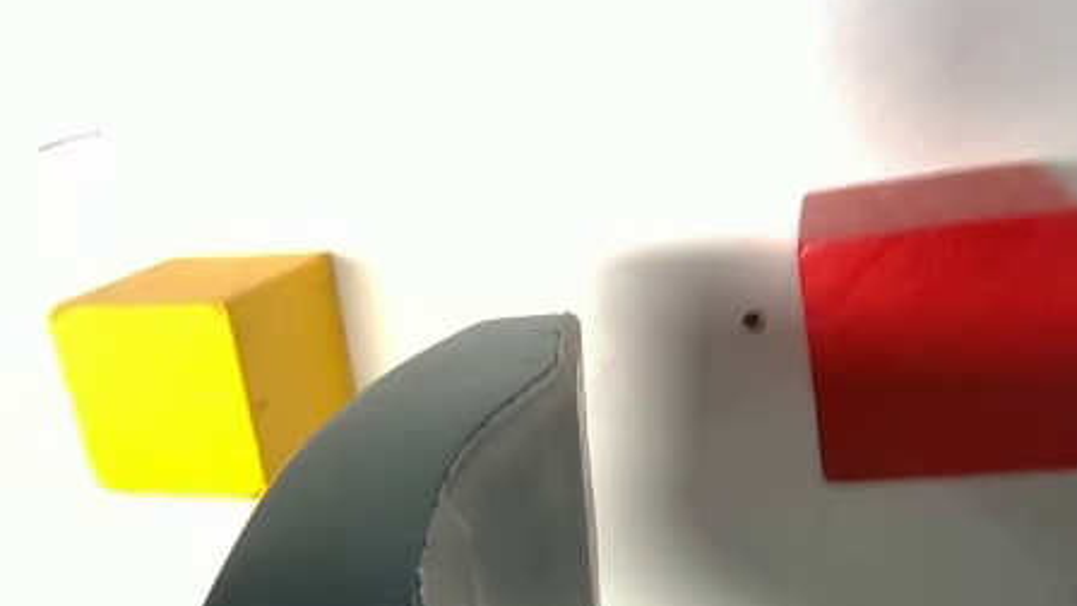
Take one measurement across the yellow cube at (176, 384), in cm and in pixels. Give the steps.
Physical size ≈ 5.6 cm
Opposite edges: (71, 402), (349, 356)
Size in the image = √((349 - 71)² + (402 - 356)²) = 282 px
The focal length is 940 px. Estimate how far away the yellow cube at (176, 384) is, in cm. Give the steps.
Depth = focal length · physical size / size in the image = 940 · 5.6 / 282 = 18.7 cm
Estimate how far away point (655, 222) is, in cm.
18.3
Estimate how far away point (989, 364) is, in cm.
14.3
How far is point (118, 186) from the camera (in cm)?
20.9
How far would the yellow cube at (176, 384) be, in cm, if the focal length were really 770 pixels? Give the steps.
Depth = focal length · physical size / size in the image = 770 · 5.6 / 282 = 15.3 cm
